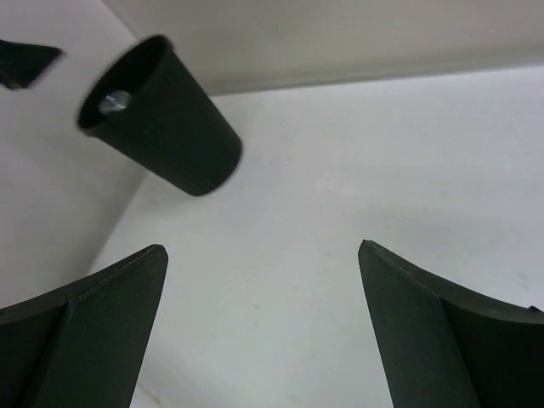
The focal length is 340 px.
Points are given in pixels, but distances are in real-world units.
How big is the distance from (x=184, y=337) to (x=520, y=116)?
2.127 feet

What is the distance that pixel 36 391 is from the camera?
0.070 m

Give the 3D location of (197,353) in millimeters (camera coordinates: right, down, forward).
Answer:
(-130, 251, 571)

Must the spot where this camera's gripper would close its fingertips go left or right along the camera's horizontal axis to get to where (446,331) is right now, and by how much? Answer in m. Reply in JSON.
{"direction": "right", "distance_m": 0.043}

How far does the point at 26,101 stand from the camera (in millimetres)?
747

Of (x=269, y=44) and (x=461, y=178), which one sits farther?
(x=269, y=44)

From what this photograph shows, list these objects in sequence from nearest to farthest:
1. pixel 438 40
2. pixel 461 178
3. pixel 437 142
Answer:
pixel 461 178 → pixel 437 142 → pixel 438 40

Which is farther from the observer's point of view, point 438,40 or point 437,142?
point 438,40

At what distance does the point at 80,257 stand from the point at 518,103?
101.3 cm

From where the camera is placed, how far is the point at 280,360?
0.493 metres

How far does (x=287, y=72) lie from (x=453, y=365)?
823mm

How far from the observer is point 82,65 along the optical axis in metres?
0.830

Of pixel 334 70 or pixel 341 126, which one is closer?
pixel 341 126

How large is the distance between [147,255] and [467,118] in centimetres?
55.9

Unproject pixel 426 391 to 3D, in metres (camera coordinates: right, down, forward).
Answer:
(0.039, 0.047, 0.084)

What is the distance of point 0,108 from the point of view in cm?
71.3

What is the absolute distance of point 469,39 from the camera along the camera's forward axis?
551mm

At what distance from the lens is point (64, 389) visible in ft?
0.257

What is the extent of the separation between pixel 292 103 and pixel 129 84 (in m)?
0.359

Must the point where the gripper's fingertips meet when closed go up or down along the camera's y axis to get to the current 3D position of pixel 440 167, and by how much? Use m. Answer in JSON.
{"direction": "up", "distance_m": 0.080}

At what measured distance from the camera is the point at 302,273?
0.544 meters

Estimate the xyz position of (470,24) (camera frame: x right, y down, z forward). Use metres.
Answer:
(0.314, -0.291, 0.530)

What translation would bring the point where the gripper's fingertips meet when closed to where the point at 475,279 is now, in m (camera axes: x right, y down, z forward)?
(0.258, 0.072, 0.267)

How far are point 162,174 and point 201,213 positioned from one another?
0.386 feet

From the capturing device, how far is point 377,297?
0.403 ft

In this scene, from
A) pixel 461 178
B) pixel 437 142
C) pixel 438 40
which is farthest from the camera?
pixel 438 40

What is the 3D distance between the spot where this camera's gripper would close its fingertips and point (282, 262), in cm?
43.1
